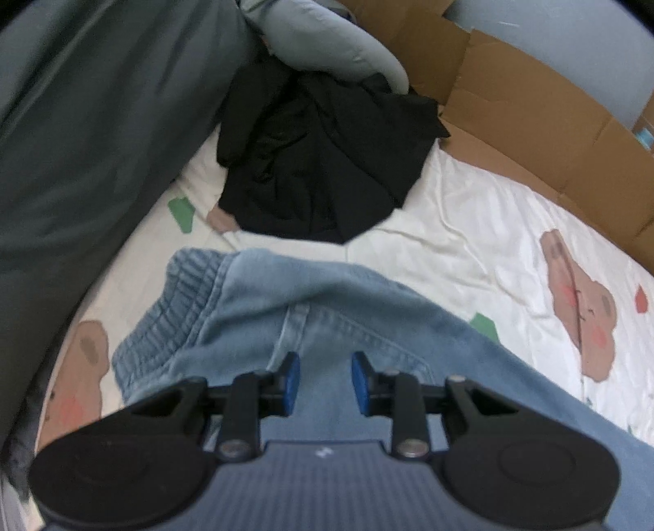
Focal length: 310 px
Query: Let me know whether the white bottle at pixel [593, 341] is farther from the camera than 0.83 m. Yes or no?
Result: I can't see the white bottle here.
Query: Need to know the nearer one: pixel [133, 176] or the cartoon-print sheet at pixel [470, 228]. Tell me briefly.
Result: pixel [133, 176]
